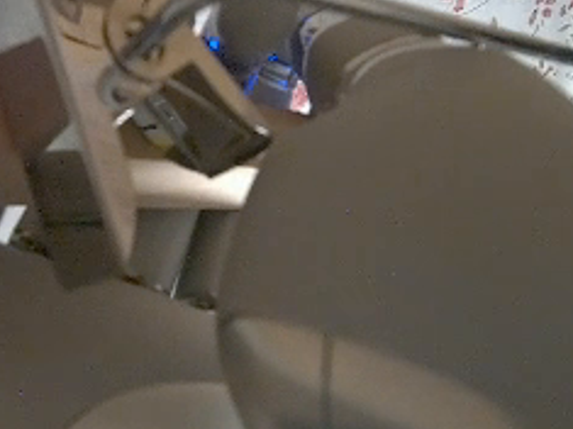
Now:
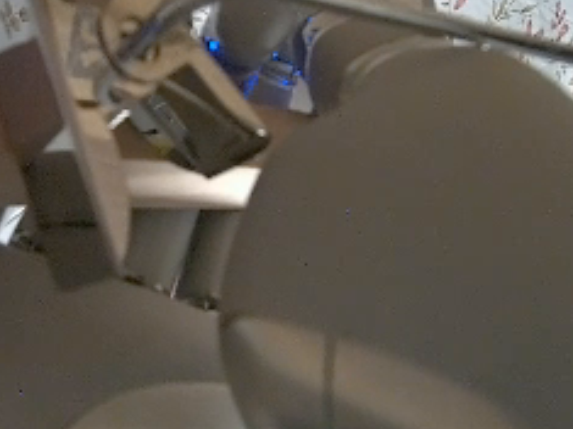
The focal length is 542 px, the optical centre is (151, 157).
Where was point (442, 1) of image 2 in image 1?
out of view
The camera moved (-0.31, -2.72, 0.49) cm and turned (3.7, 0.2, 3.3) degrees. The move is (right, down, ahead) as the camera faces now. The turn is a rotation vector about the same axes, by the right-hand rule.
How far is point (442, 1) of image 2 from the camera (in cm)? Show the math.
Same point in image 1: out of view, so can't triangulate
Depth ~ 72.1 cm
